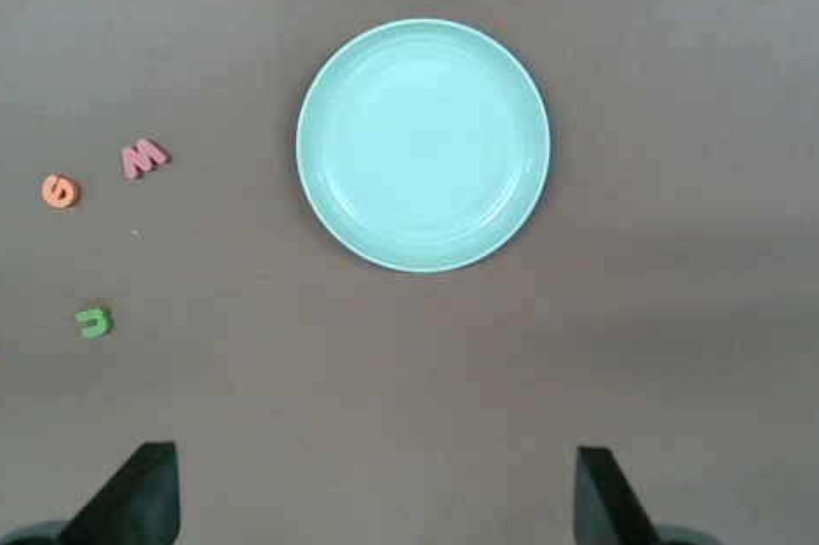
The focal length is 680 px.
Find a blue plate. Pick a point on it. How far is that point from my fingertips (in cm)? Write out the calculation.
Where the fingertips would meet: at (383, 462), depth ≈ 16.4 cm
Blue plate: at (420, 136), depth ≈ 54.8 cm
Ahead = object depth - fingertip depth = 54.8 - 16.4 = 38.4 cm
Right of the fingertips ≈ 0.5 cm
Down from the fingertips ≈ -12.5 cm
Total distance = √(ahead² + right² + down²) = √(38.4² + 0.5² + (-12.5)²) = 40.4 cm
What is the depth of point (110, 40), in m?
0.53
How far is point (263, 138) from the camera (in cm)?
55.1
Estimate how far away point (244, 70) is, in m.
0.54
